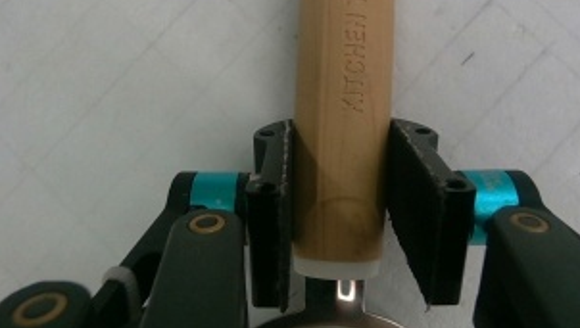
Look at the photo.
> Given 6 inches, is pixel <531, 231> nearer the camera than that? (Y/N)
Y.
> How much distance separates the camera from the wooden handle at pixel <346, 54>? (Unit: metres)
0.087 metres.
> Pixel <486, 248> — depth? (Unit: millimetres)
70 millimetres.
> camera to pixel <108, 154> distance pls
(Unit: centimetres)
11.0 centimetres.
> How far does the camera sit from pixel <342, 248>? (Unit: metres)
0.088 metres.
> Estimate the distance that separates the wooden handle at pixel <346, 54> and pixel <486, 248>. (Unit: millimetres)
46 millimetres.
